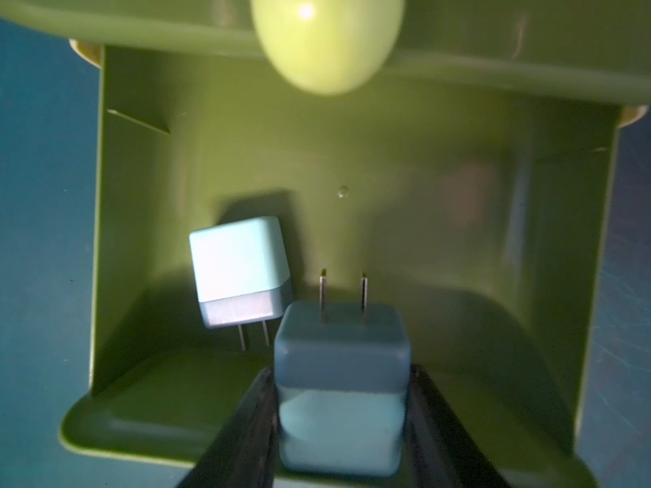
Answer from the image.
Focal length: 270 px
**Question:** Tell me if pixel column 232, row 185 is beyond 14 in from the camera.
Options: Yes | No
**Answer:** No

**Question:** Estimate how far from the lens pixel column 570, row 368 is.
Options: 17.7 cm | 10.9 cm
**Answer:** 10.9 cm

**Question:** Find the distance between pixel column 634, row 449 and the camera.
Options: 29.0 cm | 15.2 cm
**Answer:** 15.2 cm

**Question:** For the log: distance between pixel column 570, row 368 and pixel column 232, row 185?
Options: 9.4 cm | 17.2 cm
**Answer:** 17.2 cm

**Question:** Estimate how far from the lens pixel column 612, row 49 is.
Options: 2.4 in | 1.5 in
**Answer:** 2.4 in

